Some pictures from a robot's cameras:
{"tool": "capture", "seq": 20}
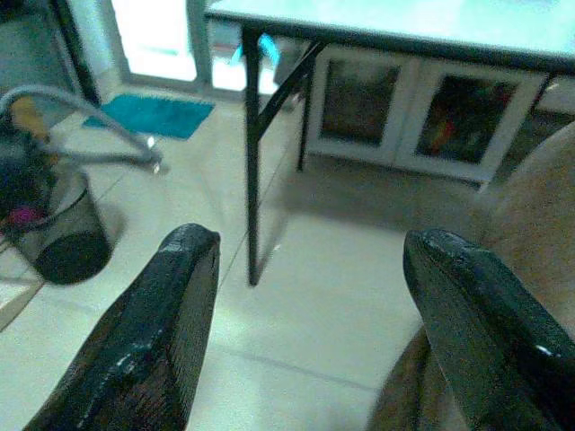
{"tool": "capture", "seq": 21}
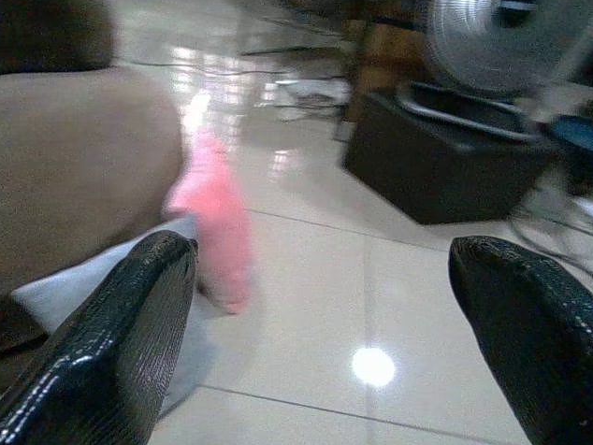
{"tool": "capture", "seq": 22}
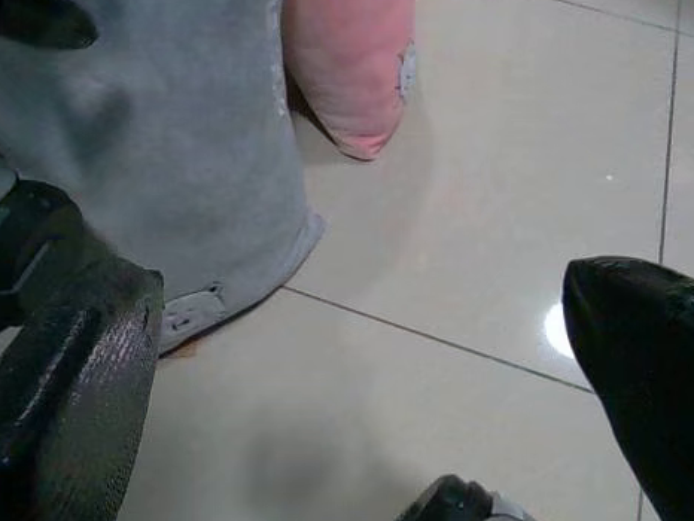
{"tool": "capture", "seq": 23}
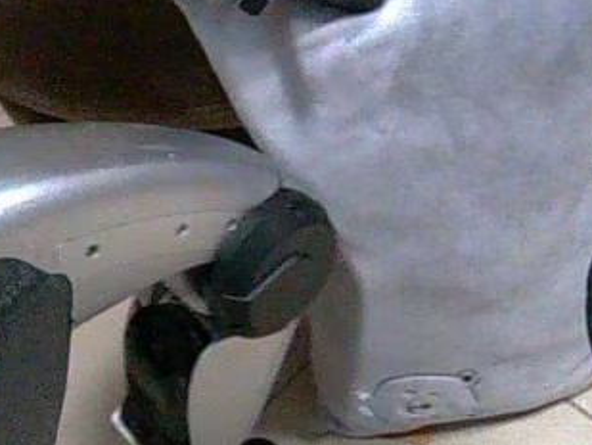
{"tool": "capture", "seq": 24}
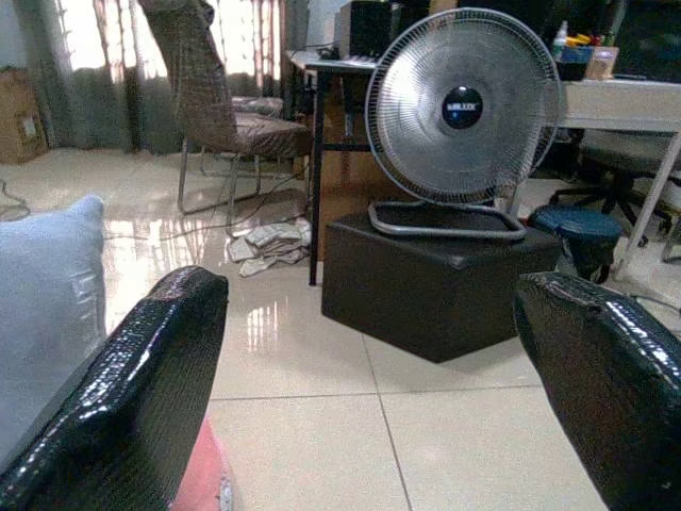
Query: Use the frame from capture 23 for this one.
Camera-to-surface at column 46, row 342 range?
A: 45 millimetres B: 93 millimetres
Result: B
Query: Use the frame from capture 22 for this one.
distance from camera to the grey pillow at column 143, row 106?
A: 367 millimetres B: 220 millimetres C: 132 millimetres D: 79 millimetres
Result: A
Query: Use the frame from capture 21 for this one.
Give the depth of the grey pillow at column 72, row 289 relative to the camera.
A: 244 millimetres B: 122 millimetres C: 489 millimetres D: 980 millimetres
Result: C
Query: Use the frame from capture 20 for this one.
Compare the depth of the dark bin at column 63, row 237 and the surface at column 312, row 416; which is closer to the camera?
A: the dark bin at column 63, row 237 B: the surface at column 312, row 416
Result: B
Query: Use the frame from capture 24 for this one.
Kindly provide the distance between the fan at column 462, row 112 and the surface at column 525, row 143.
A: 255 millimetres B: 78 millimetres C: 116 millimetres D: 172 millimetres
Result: D
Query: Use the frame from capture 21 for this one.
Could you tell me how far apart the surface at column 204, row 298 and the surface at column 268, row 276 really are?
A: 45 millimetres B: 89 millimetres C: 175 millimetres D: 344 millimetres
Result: C
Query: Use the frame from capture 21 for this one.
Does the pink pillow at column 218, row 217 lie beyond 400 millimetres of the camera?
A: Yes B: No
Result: A
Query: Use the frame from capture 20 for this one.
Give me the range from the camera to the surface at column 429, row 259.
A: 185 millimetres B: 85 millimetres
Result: B
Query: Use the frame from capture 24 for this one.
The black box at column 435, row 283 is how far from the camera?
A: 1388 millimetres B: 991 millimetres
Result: B
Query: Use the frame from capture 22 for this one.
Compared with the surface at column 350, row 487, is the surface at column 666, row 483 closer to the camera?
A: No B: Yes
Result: B
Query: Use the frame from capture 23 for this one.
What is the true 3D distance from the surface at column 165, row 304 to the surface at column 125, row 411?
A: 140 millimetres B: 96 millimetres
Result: B
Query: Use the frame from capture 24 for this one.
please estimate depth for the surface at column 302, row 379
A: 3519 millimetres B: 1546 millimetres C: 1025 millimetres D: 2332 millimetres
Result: C
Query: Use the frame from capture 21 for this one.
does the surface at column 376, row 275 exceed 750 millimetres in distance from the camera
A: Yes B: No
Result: A
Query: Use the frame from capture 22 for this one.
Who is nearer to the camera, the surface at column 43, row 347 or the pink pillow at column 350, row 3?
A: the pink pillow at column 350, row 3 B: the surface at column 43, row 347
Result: B
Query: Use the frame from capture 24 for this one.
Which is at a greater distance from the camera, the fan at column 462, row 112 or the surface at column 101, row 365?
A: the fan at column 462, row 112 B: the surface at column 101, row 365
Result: A
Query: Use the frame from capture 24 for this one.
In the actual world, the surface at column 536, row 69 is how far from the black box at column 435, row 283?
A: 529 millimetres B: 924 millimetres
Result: A
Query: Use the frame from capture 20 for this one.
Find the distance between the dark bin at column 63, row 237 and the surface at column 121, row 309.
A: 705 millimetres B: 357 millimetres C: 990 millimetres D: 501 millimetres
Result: C
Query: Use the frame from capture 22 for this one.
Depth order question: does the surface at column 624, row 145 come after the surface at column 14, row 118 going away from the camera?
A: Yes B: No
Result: A
